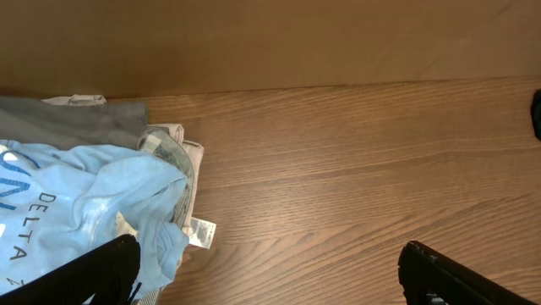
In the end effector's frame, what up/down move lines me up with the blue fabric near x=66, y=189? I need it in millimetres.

down: 85 mm

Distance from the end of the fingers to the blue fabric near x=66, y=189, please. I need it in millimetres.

282 mm

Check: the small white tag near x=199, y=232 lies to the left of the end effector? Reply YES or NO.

YES

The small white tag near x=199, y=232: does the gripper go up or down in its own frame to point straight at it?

down

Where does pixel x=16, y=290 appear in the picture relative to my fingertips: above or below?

below

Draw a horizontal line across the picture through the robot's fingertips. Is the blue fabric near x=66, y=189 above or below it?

above

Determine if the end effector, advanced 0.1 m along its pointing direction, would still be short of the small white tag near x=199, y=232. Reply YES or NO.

YES

